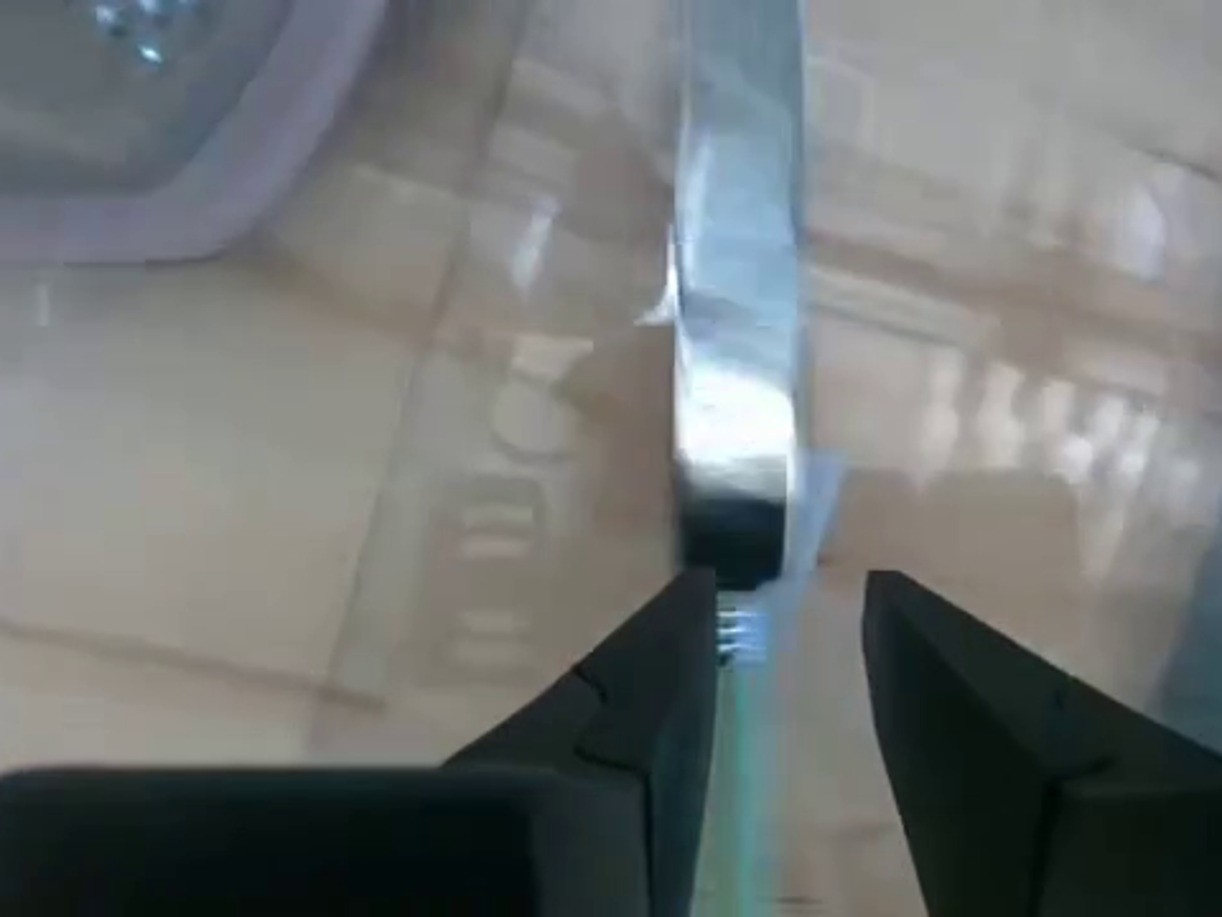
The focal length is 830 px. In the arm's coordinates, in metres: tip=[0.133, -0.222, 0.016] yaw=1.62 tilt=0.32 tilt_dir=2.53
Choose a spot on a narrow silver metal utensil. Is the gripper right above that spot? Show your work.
Narrow silver metal utensil: pixel (737, 332)
Going straight down, the gripper lands at: (783, 588)
Error right in the image: about -0.006 m
Error up in the image: about 0.035 m
Image right, in the arm's axes = (cos(yaw), sin(yaw)) = (cos(1.62), sin(1.62)) = (-0.049, 0.999)
Image up, in the arm's axes = (-sin(yaw), cos(yaw)) = (-0.999, -0.049)
Move = error right * image right + error up * image up = -0.006 * (-0.049, 0.999) + 0.035 * (-0.999, -0.049) = (-0.035, -0.008) m
New position = tip + move = (0.133, -0.222) + (-0.035, -0.008) = (0.098, -0.230) m
Distance to move = sqrt((-0.035)^2 + (-0.008)^2) = 0.036 m
Lined up (within 0.02 m)? 0.036 >= 0.02, so no
